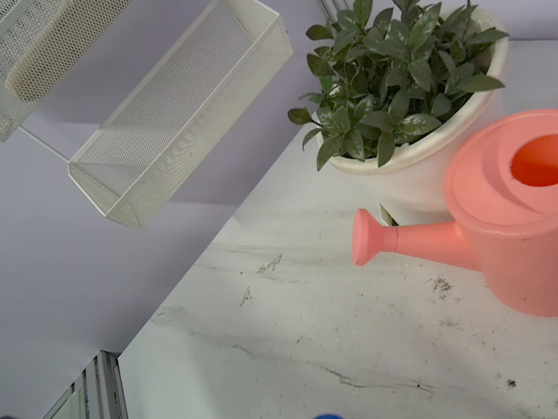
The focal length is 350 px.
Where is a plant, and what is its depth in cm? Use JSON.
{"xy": [400, 72], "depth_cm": 24.4}
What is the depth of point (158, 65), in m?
0.51
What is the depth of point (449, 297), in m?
0.34
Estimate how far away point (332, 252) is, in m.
0.45
